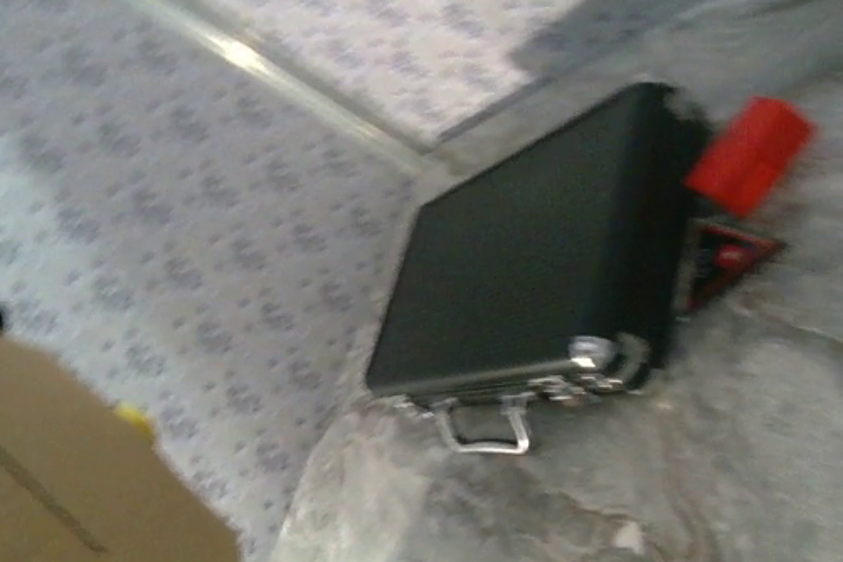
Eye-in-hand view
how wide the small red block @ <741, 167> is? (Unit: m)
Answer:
0.04
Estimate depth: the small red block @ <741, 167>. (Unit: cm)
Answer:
37
